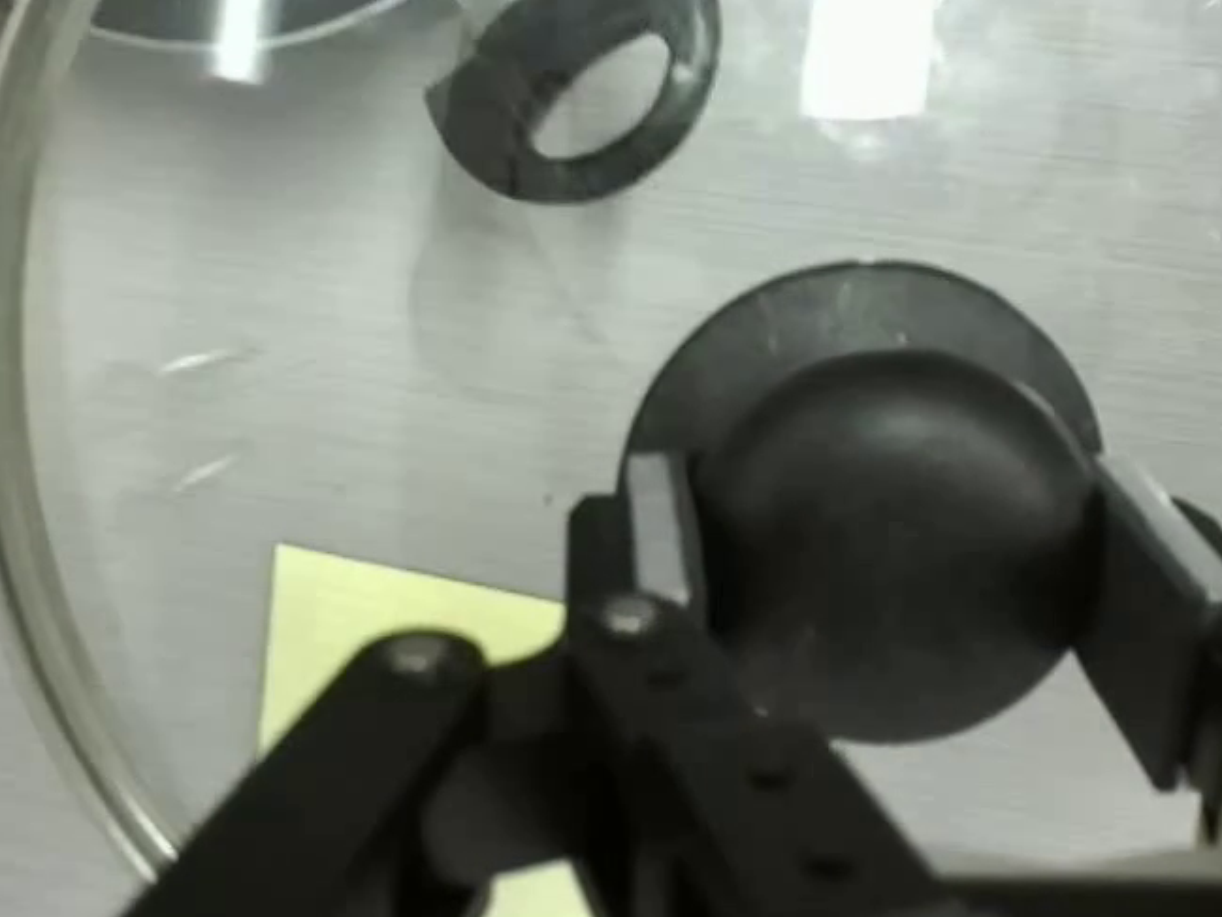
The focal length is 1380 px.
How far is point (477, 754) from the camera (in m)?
0.11
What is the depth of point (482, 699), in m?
0.12
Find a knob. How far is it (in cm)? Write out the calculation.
Pixel: (889, 507)
Edges: (785, 275), (995, 716)
Apparent span = sqrt((995 - 785)^2 + (716 - 275)^2) = 488 px
Physical span: about 5.8 cm
Distance from the camera = focal length * physical span / apparent span = 1380 * 5.8 / 488 = 16.4 cm
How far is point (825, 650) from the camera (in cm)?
15.4
